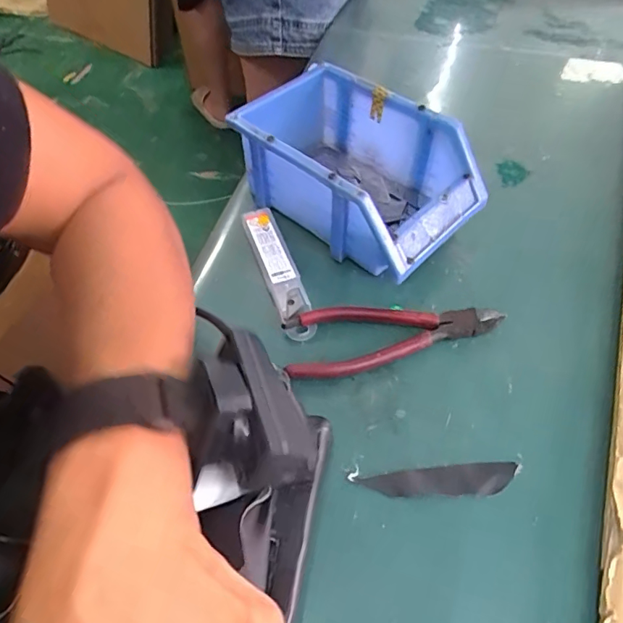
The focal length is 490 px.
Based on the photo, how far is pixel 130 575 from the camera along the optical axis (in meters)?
0.16

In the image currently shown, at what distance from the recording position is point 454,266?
1.274 ft

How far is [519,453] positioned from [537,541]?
50 millimetres

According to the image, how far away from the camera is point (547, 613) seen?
249mm

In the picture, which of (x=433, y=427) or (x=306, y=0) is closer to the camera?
(x=433, y=427)

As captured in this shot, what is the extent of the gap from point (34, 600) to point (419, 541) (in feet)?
0.63

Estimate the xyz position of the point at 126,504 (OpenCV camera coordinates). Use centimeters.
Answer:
(-6.3, 6.6, 17.0)

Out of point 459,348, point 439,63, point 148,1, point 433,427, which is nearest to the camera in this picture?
point 433,427

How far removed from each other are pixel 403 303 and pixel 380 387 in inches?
2.95

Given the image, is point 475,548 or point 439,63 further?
point 439,63

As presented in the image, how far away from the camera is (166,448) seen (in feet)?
0.62

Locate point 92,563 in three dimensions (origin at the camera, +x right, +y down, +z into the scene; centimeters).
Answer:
(-6.8, 7.9, 15.4)

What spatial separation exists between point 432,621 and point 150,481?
167mm

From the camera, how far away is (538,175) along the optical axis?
0.45m

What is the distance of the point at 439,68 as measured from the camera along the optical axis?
65.6 cm

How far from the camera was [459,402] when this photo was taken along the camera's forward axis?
319 millimetres

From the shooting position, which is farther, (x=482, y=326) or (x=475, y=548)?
(x=482, y=326)

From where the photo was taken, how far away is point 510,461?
0.30 meters

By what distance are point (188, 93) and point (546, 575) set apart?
6.242ft

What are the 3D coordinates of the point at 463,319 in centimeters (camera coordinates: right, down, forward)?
(10.8, 0.6, 35.2)

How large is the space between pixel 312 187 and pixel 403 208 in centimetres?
9.6

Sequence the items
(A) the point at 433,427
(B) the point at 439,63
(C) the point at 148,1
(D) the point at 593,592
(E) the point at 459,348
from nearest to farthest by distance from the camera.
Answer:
(D) the point at 593,592 < (A) the point at 433,427 < (E) the point at 459,348 < (B) the point at 439,63 < (C) the point at 148,1

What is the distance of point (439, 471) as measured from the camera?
11.63 inches
